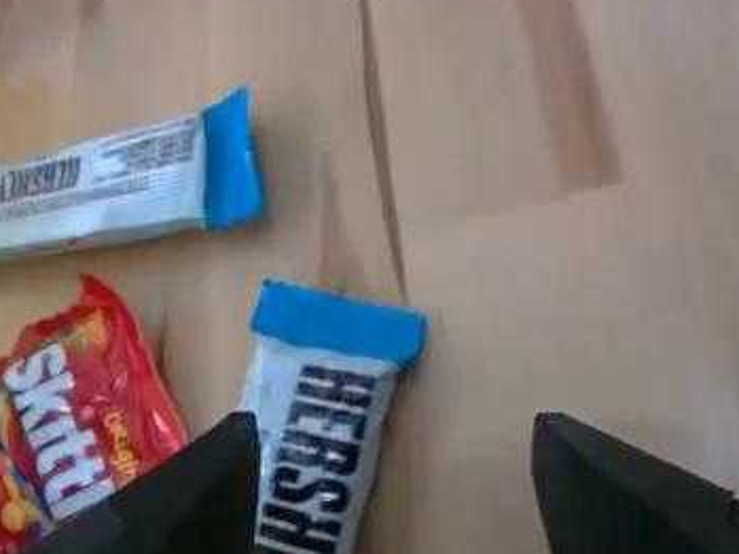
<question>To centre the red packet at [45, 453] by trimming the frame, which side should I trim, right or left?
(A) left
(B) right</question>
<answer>B</answer>
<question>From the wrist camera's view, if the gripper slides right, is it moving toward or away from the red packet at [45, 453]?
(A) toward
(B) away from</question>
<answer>B</answer>
